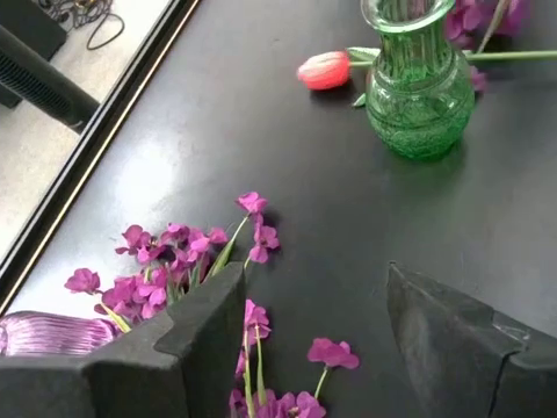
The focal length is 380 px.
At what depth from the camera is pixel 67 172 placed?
0.456 m

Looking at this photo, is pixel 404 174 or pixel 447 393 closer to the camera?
pixel 447 393

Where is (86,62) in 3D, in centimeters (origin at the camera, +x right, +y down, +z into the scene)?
(-111.8, -85.5, 219.1)

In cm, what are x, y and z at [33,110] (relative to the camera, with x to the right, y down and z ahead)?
(-145.8, -58.2, 223.3)

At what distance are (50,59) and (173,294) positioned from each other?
262.9cm

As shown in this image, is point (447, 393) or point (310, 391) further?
point (310, 391)

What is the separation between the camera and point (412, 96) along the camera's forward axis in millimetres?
239

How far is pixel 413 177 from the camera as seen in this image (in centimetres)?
29.6

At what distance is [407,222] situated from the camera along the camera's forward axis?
0.284m

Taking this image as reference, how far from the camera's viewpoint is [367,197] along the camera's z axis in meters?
0.304

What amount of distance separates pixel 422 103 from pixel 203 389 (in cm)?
22.8

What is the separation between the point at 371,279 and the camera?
27.8 cm

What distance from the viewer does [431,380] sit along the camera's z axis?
0.259 ft

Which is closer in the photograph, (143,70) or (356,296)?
(356,296)

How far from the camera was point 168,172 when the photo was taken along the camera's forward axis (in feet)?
1.327

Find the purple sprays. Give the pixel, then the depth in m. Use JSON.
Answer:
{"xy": [170, 267], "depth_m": 0.330}

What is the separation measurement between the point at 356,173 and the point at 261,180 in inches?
3.52

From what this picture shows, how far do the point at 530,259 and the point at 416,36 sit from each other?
161 millimetres
